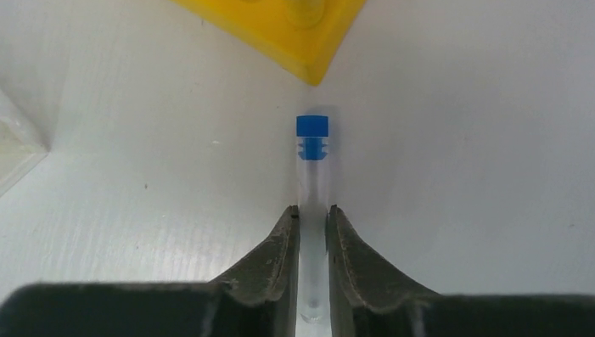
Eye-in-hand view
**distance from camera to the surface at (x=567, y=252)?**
~14.5 cm

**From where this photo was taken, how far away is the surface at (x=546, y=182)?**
~14.4 cm

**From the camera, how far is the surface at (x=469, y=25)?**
~14.4 cm

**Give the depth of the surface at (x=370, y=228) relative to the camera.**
~15.2 cm

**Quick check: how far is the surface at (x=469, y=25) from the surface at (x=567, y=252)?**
~10.3 cm

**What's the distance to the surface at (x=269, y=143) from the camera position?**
~15.3 cm

